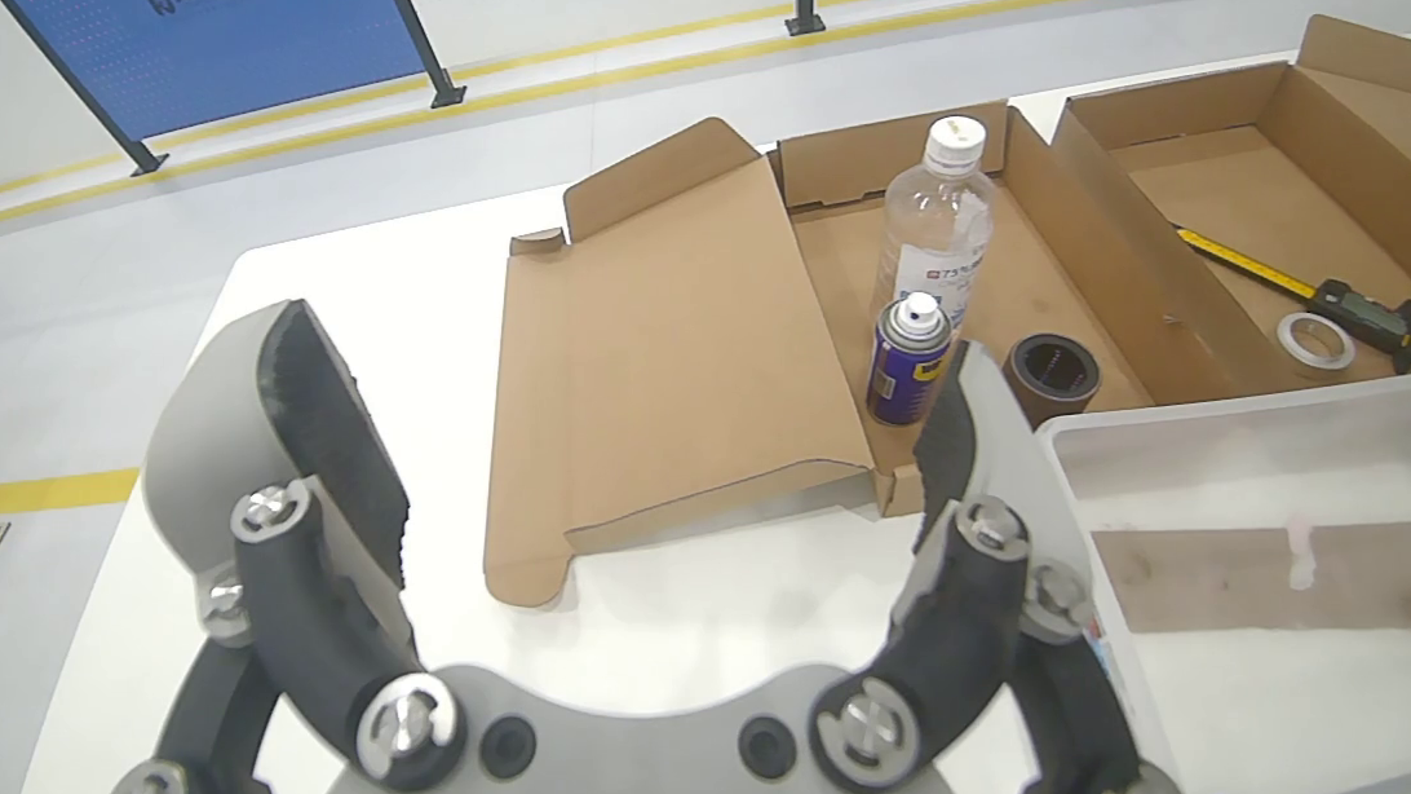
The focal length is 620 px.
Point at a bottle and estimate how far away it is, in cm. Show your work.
Pixel: (938, 204)
Endpoints: (885, 216), (992, 228)
Span in the image = √((992 - 885)² + (228 - 216)²) = 108 px
True span ≈ 6.5 cm
Distance = focal length · true span / span in the image = 620 · 6.5 / 108 = 37.3 cm
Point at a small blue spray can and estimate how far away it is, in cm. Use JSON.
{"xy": [915, 332], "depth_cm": 36.6}
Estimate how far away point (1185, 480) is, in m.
0.373
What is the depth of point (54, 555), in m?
1.435
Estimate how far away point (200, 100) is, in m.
2.620
